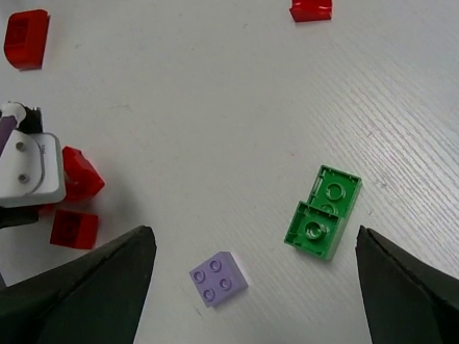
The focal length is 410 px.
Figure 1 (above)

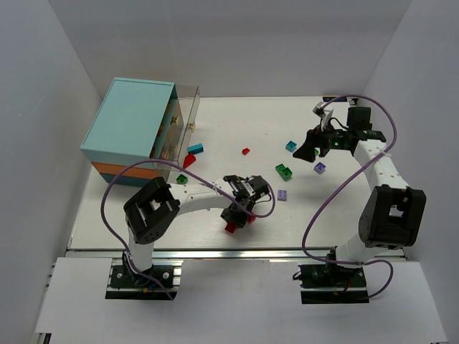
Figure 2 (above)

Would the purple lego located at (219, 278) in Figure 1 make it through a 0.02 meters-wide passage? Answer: Nope.
